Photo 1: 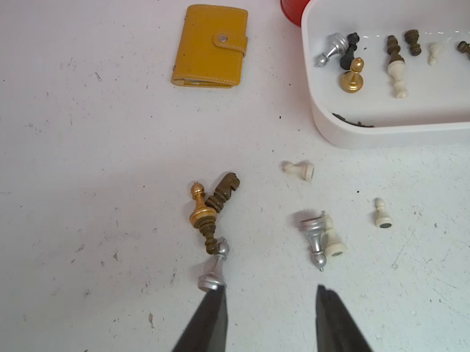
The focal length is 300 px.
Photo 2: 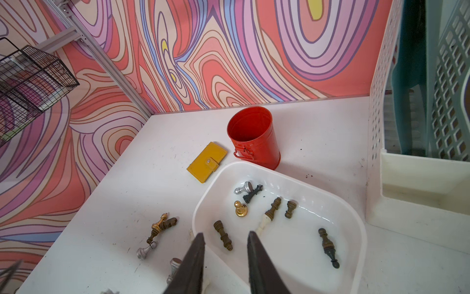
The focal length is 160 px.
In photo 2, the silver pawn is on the left.
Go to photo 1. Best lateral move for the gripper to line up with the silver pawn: right.
